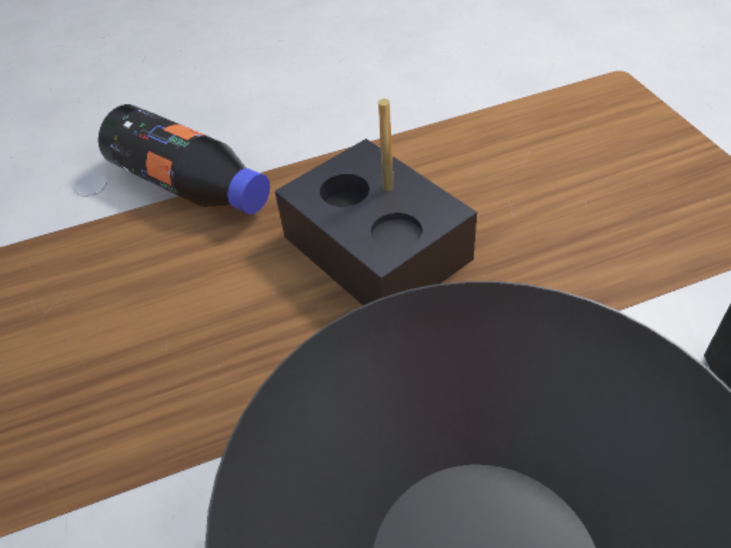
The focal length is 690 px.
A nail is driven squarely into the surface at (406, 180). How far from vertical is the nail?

Roughly 0 deg

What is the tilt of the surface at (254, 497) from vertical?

Roughly 33 deg

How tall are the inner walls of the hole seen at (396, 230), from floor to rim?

Roughly 0.6 cm

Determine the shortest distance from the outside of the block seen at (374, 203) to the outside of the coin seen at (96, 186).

Roughly 16.2 cm

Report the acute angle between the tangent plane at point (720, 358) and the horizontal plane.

Roughly 90 deg

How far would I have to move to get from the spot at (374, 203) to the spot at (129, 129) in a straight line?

Roughly 20.4 cm

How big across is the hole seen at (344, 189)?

Roughly 3.3 cm

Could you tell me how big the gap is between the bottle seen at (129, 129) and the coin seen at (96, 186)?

Roughly 1.2 cm

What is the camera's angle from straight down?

Roughly 42 deg

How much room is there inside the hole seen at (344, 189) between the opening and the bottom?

Roughly 1.6 cm

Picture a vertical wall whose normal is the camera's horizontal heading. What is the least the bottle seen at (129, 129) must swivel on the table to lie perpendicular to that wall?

Roughly 51 deg

